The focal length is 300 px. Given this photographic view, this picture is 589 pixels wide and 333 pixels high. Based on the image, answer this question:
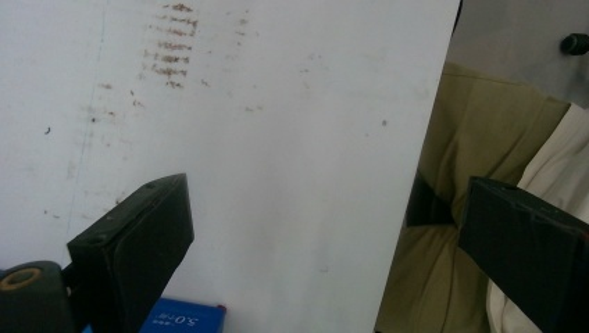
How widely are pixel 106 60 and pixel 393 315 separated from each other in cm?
45.1

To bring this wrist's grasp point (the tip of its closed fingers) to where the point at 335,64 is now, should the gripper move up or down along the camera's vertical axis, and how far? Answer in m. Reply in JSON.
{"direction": "up", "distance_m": 0.099}

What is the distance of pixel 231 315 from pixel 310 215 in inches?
4.76

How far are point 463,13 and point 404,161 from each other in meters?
0.996

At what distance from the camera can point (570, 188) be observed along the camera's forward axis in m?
0.313

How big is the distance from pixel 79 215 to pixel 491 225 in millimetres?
313

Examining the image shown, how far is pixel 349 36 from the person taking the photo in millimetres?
268

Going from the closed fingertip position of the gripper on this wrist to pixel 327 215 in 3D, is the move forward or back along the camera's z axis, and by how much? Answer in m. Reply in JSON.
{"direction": "forward", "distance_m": 0.165}

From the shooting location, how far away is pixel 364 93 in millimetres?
272

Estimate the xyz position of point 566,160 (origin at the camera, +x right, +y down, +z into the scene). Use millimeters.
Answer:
(313, -8, 345)

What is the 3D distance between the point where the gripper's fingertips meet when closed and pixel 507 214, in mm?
58

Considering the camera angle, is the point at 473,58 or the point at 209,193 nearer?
the point at 209,193

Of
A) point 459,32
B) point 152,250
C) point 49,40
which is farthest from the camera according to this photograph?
point 459,32

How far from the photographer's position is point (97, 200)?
0.270 metres

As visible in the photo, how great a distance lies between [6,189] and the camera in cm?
26.7

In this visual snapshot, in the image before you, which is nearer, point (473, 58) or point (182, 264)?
point (182, 264)

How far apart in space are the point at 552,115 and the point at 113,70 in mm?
484

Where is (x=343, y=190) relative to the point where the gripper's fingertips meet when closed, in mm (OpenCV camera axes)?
(35, 14, 164)

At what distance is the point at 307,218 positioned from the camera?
0.913 ft

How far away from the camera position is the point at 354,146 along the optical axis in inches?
10.84

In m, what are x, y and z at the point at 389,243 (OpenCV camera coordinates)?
(0.089, 0.072, 0.284)

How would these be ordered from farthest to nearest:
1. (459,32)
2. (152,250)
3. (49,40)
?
(459,32) → (49,40) → (152,250)

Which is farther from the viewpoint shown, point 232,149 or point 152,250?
point 232,149

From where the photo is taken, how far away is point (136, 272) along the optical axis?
68 mm

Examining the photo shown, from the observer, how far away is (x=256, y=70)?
267 mm

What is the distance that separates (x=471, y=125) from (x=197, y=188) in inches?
13.43

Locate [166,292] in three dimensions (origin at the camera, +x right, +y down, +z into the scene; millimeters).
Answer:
(-120, 117, 279)
